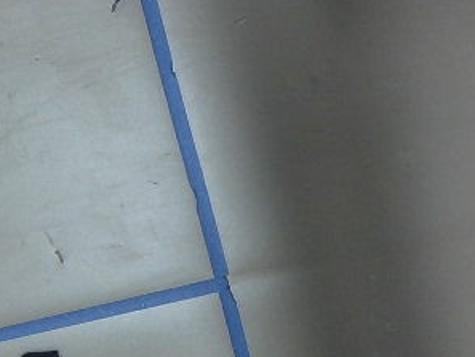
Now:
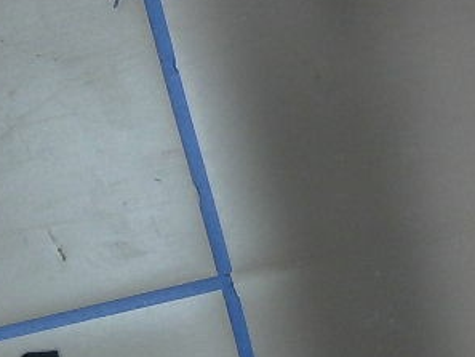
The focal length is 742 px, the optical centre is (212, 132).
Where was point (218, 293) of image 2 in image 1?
[214, 296]
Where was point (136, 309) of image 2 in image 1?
[133, 312]
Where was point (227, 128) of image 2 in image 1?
[224, 132]
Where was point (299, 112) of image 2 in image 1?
[296, 116]
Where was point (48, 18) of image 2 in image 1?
[47, 22]
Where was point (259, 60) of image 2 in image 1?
[256, 63]
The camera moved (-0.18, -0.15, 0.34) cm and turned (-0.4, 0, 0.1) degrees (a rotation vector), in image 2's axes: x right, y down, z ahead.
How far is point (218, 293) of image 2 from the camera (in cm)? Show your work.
In image 1: (214, 296)
Lens distortion: small
Corrected for the turn = (214, 296) rotated by (0.4, 0, -0.1) degrees = (214, 291)
Disparity in x = 214 - 218 = -4 px, too small to triangulate
Estimated depth ≈ 48.5 cm
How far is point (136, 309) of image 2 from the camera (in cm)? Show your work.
In image 1: (133, 312)
Lens distortion: small
Corrected for the turn = (133, 312) rotated by (0.4, 0, -0.1) degrees = (133, 307)
Disparity in x = 133 - 136 = -3 px, too small to triangulate
Estimated depth ≈ 48.9 cm
